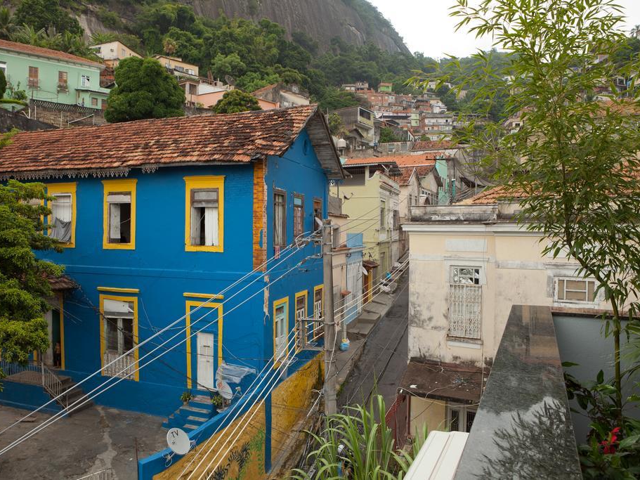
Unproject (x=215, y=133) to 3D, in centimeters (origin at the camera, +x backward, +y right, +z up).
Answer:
(-1386, -297, 303)

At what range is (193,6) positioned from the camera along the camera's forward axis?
248 ft

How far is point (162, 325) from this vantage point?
13.3 metres

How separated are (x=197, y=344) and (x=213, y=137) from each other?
5.68 metres

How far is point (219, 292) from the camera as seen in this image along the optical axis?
41.6 ft

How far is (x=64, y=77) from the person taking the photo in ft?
137

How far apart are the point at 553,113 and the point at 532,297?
30.4ft

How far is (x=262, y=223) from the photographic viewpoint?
1244cm

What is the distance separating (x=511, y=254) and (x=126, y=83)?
30839 millimetres

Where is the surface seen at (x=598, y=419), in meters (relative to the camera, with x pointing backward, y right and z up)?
(-3.26, 1.82, -1.17)

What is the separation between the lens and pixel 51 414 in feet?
43.6

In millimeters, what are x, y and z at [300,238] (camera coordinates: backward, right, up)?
(-15106, -608, 42)

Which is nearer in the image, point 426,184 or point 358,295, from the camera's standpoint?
point 358,295

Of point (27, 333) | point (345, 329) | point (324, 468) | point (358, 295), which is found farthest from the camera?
point (358, 295)

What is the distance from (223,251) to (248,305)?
154cm

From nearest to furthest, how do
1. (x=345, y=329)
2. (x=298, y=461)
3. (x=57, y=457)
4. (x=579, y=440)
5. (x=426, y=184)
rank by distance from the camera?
(x=579, y=440) → (x=57, y=457) → (x=298, y=461) → (x=345, y=329) → (x=426, y=184)

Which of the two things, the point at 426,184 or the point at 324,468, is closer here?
the point at 324,468

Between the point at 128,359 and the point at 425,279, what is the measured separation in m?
8.51

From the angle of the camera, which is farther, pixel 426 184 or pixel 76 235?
pixel 426 184

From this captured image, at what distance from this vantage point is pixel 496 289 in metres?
12.2

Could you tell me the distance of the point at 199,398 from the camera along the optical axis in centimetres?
1269

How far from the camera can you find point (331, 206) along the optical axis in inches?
879

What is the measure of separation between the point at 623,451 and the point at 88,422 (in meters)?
13.3
